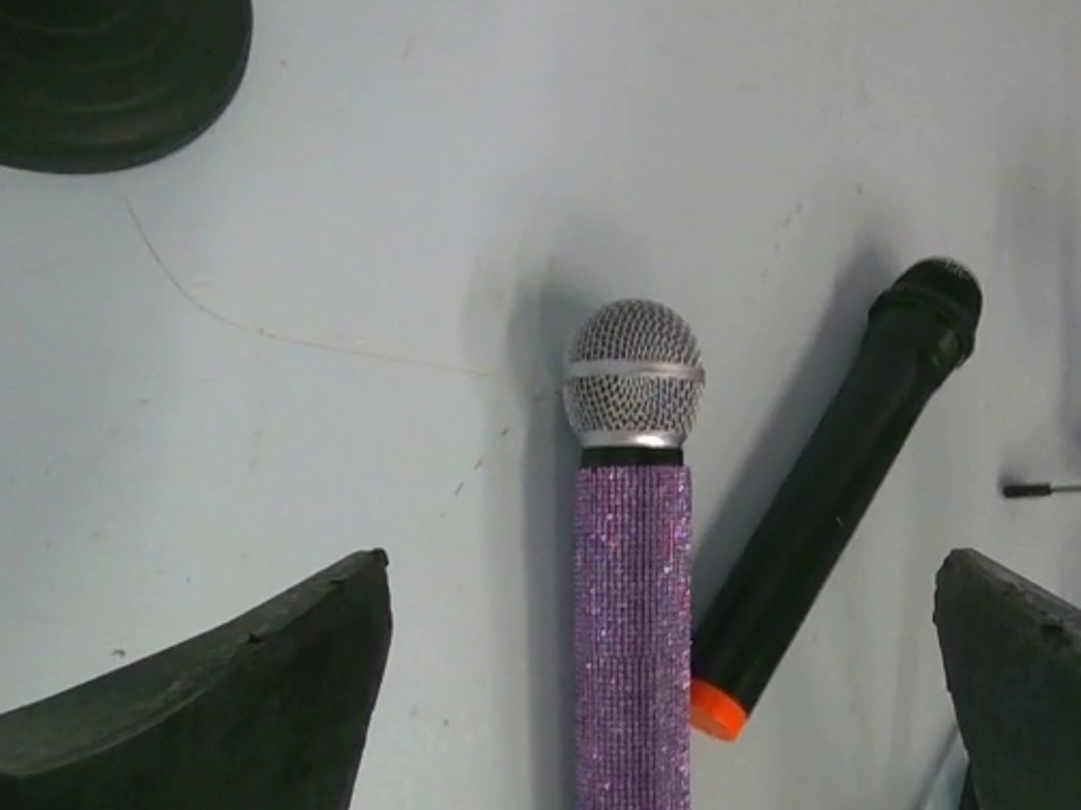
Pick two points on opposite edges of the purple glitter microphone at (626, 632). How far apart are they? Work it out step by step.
Physical size: about 3.9 cm
Endpoints: (574, 632), (690, 632)
Apparent size = 690 - 574 = 116 px
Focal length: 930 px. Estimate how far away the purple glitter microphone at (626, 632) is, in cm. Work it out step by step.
Distance from the camera = focal length * physical size / apparent size = 930 * 3.9 / 116 = 31.3 cm
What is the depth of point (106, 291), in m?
0.253
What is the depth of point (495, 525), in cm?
31.6
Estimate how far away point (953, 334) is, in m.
0.413
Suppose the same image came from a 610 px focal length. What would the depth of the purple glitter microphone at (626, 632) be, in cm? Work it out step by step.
Distance from the camera = focal length * physical size / apparent size = 610 * 3.9 / 116 = 20.5 cm
